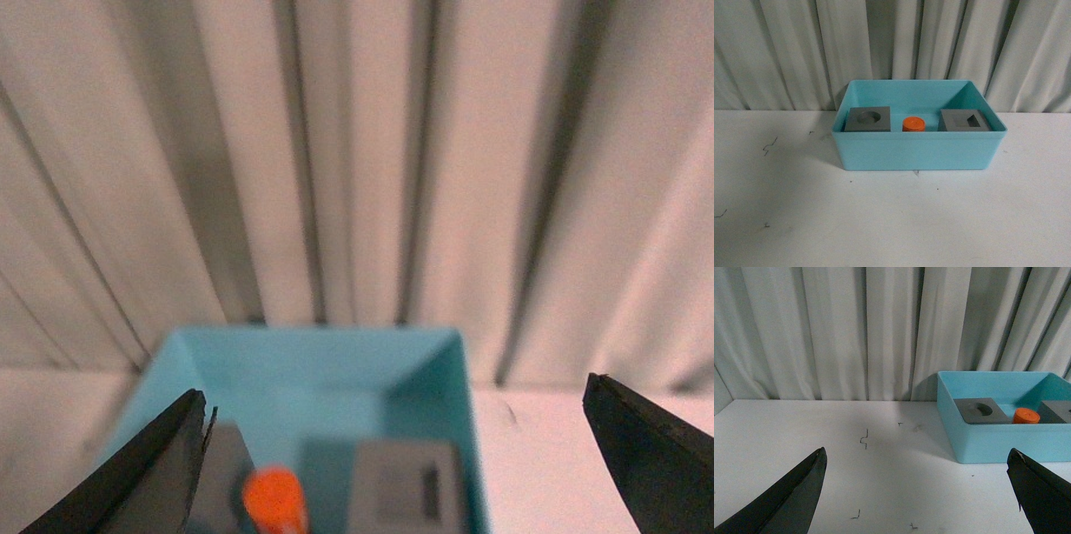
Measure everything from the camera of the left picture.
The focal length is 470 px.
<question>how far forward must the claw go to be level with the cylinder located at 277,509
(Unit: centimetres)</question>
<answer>14.1 cm ahead.</answer>
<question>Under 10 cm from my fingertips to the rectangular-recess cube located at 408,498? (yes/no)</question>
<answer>No.</answer>
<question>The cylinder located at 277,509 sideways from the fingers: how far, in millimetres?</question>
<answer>Something like 53 mm left.</answer>
